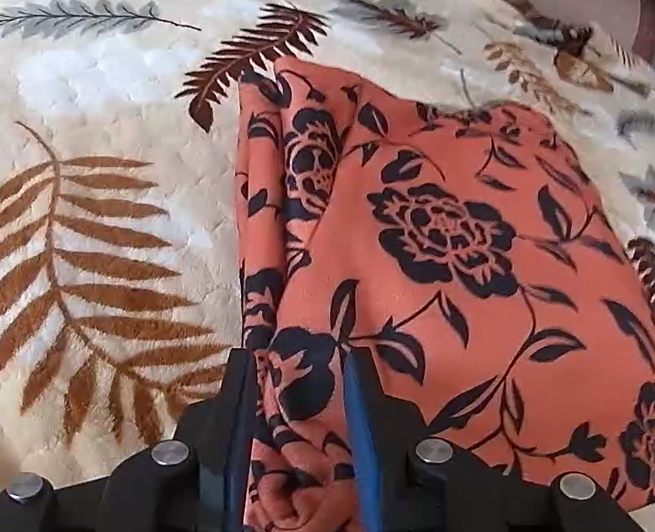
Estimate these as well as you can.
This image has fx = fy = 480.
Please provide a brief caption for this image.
Gripper over folded floral fabric
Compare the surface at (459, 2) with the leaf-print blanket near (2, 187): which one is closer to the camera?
the leaf-print blanket near (2, 187)
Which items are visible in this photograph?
The photograph shows a folded orange fabric item with a dark floral pattern, a cream cover with a leaf print, and a black gripper.
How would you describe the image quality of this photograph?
The image is slightly soft, yet the main patterns remain clearly discernible.
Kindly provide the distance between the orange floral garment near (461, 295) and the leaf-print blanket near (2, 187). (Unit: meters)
0.217 m
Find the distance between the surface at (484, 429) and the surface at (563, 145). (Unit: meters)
0.219 m
